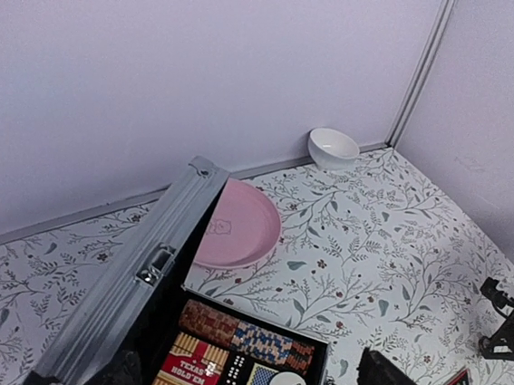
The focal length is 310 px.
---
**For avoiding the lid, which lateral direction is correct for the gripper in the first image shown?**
right

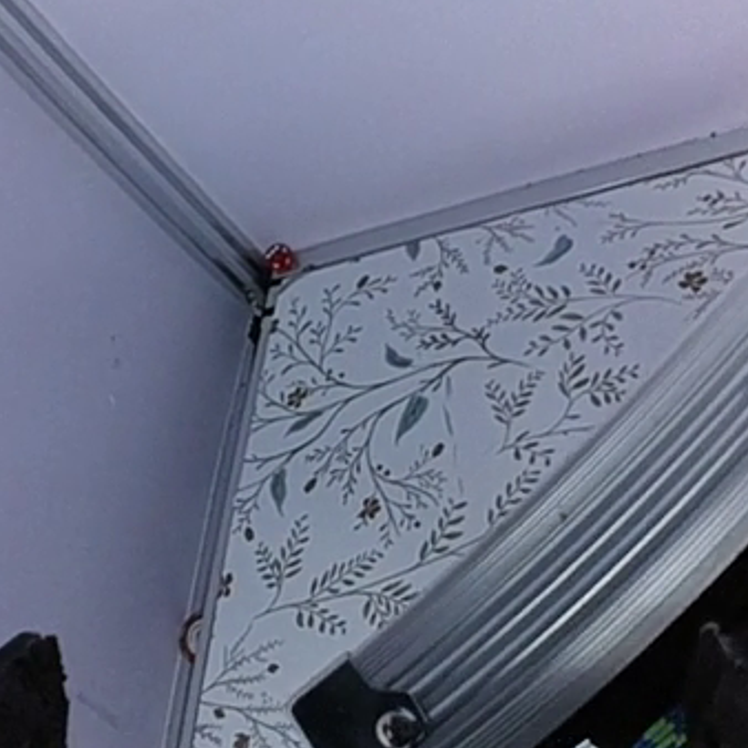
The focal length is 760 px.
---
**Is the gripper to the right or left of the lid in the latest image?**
left

